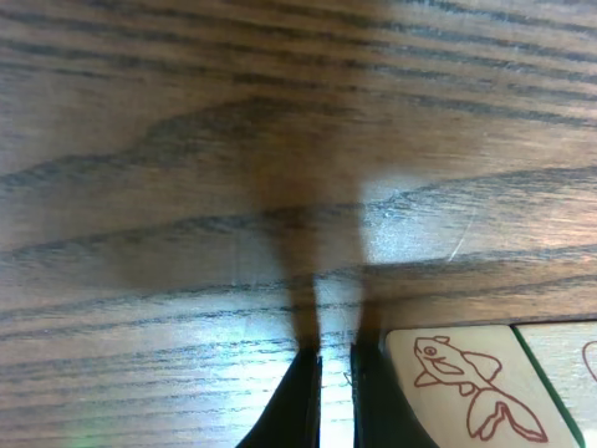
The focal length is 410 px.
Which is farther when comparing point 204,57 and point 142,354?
point 142,354

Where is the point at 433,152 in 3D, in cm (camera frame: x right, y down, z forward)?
(2.3, -1.2, 6.7)

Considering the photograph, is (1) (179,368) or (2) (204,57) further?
(1) (179,368)

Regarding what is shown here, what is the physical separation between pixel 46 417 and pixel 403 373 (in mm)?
90

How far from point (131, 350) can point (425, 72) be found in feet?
0.27

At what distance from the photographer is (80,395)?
102 millimetres

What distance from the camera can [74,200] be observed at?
2.86 inches

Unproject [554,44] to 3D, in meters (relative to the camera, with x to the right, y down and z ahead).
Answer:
(0.039, -0.027, 0.057)

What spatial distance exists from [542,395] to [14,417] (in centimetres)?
12.4

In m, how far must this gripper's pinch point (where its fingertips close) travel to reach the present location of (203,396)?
0.03

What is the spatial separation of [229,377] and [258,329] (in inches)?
0.72

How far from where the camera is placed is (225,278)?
0.08 meters

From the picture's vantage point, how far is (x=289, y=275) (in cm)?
8.1

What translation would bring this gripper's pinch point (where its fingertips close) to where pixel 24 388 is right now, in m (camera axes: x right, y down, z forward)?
(-0.072, 0.005, 0.005)

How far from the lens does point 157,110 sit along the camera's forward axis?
0.06 m

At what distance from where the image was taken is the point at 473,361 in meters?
0.08

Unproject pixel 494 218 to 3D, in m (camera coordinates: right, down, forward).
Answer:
(0.037, -0.001, 0.074)

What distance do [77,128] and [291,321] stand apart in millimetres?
54

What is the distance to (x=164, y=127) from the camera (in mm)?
65

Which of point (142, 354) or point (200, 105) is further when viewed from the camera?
point (142, 354)

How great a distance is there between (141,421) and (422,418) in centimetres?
7.4

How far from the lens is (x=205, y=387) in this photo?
0.10 meters

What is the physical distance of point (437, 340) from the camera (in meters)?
0.09

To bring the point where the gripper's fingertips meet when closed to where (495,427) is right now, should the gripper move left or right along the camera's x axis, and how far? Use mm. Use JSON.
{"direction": "right", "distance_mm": 30}
